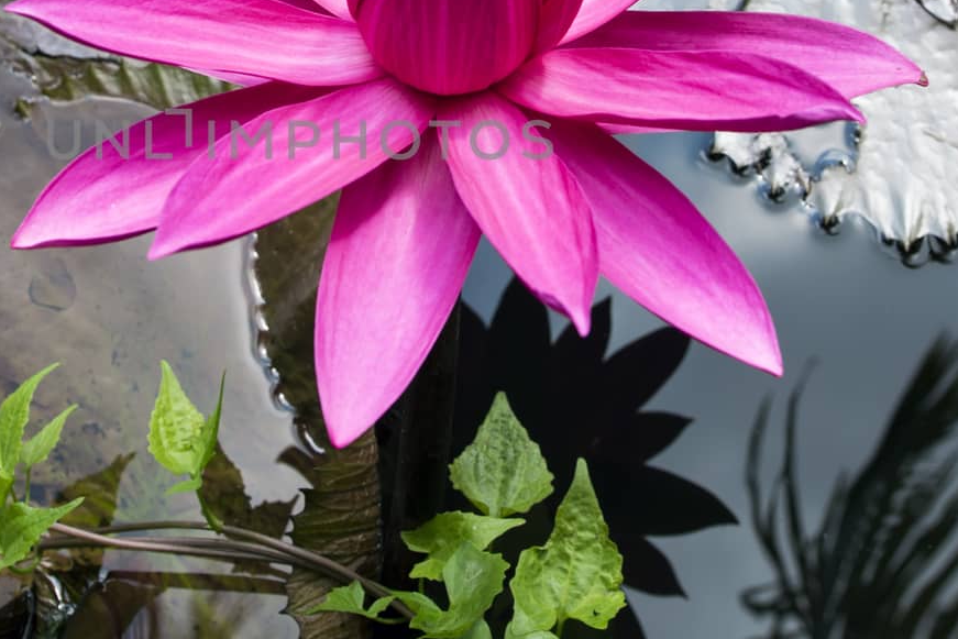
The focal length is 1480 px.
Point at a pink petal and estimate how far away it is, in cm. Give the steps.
Location: (205, 29)
Endpoints: (11, 4), (374, 61)
Size in pixels = √((374 - 11)² + (61 - 4)²) = 367 px
Real size ≈ 7.0 cm
Distance = focal length × real size / size in pixels = 1480 × 7.0 / 367 = 28.2 cm
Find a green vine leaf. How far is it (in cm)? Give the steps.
Location: (569, 568)
Endpoints: (550, 630), (586, 465)
Size in pixels = √((586 - 550)² + (630 - 465)²) = 169 px
Real size ≈ 3.8 cm
Distance = focal length × real size / size in pixels = 1480 × 3.8 / 169 = 33.3 cm
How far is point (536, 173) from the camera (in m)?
0.268
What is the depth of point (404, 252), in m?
0.269
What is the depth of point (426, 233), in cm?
27.0
